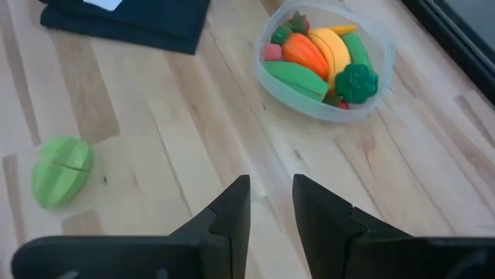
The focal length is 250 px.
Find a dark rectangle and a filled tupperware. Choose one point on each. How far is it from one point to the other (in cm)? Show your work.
Dark rectangle: pixel (132, 19), depth ≈ 36.2 cm
Filled tupperware: pixel (325, 60), depth ≈ 33.1 cm
Difference across the image ≈ 27.8 cm
Depth difference = 36.2 − 33.1 = 3.1 cm
Distance = √(difference across the image² + depth difference²) = √(27.8² + 3.1²) = 28.0 cm
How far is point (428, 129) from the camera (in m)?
0.345
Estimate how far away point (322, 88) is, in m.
0.299
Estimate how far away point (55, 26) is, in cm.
35.6
